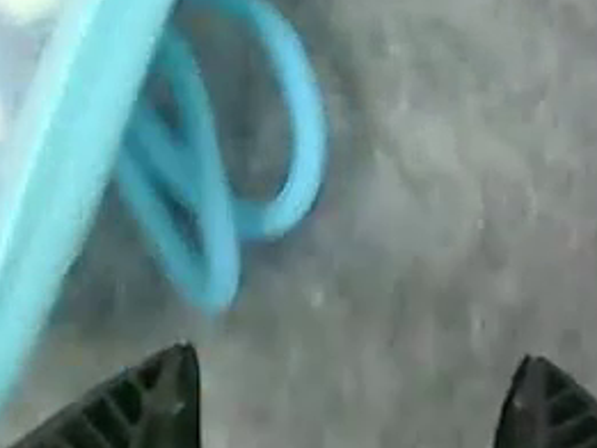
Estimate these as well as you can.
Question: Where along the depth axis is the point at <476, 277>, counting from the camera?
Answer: 204 mm

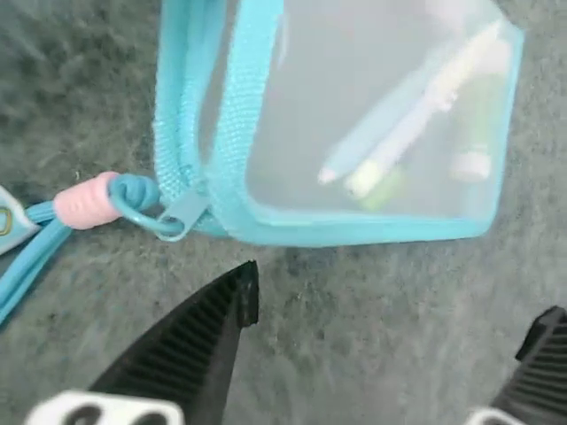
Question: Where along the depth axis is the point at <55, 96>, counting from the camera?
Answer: 159 mm

